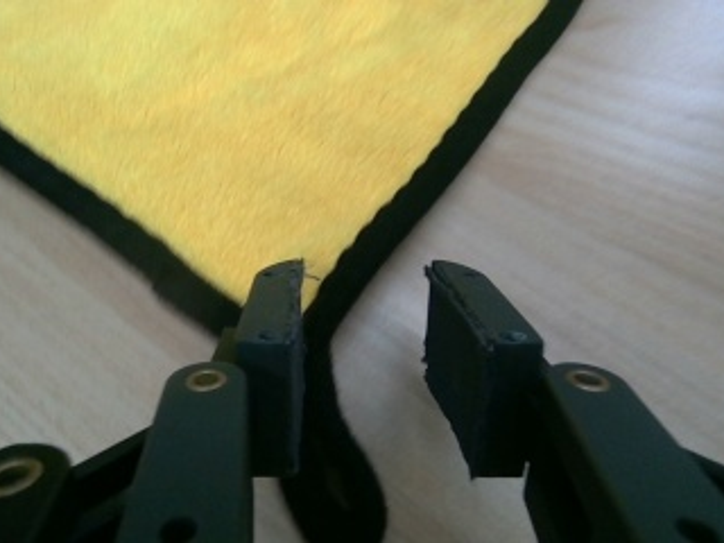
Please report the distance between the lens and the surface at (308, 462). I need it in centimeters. Estimated at 9.3cm.
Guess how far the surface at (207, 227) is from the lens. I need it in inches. About 4.8in.
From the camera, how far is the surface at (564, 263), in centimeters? Its depth is about 13.4cm.
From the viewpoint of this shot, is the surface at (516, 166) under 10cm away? No
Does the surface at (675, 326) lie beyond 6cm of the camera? Yes
